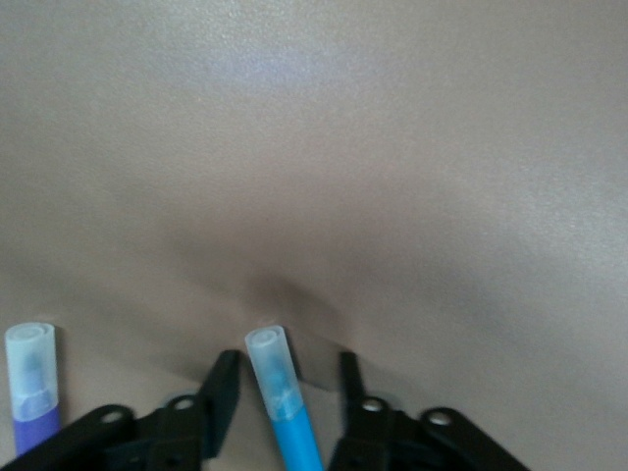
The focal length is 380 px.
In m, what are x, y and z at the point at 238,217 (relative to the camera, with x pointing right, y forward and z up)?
(-0.029, 0.142, 0.007)

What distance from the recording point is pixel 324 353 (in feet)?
0.51

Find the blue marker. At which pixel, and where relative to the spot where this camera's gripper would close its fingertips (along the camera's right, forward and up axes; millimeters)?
[285, 401], offset (-2, -13, -6)

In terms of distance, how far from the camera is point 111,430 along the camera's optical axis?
10.3cm

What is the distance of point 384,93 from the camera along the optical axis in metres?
0.13

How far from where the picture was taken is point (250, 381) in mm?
159

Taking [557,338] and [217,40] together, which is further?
[557,338]

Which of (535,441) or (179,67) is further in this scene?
(535,441)

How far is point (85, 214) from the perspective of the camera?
0.464ft

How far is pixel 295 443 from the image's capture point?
154 mm

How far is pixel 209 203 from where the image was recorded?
14.0cm

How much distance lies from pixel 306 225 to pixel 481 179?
0.217 feet

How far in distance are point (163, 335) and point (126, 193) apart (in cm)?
5.8

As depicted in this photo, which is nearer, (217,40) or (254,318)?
(217,40)

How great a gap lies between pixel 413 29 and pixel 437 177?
0.165 feet

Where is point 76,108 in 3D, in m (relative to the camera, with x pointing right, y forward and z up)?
(-0.085, 0.132, 0.045)

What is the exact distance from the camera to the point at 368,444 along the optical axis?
0.09 metres

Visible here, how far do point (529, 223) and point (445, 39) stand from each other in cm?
7.3
